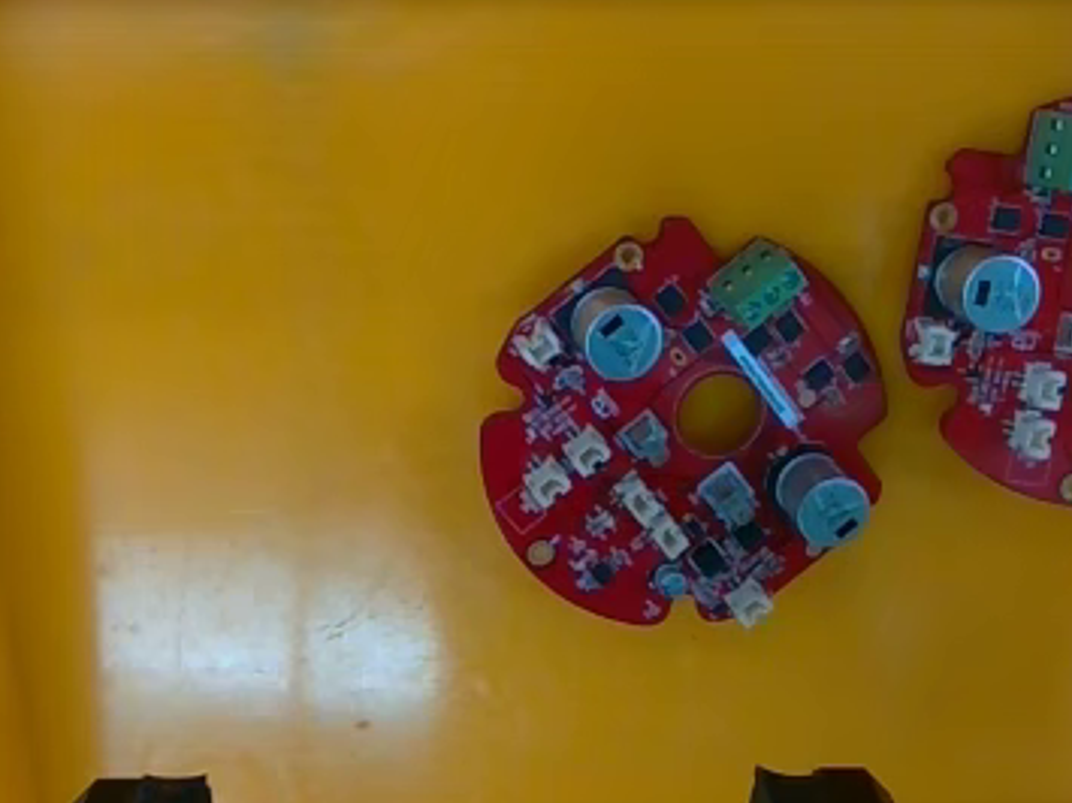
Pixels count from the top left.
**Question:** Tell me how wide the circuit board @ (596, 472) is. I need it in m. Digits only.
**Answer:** 0.090

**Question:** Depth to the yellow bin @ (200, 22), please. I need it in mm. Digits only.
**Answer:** 239

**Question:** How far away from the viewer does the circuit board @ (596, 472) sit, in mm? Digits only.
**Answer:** 258

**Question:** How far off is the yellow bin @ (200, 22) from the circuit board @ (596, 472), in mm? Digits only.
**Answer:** 126

